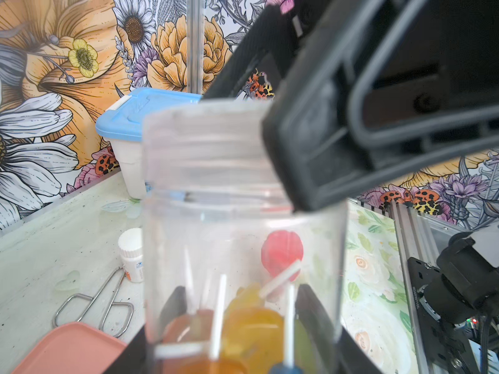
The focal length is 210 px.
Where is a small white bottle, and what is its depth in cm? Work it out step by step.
Pixel: (130, 239)
Endpoints: (129, 229), (131, 281)
Size in the image = √((131 − 129)² + (281 − 229)²) = 52 px
Real size ≈ 8.7 cm
Distance = focal length × real size ÷ size in the image = 210 × 8.7 ÷ 52 = 35.1 cm
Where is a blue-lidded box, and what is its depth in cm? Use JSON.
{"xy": [119, 125], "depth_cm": 38.7}
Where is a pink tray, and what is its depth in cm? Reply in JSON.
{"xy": [76, 348], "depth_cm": 28.1}
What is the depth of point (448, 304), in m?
0.348
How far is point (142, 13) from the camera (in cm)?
52.5
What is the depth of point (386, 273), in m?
0.445
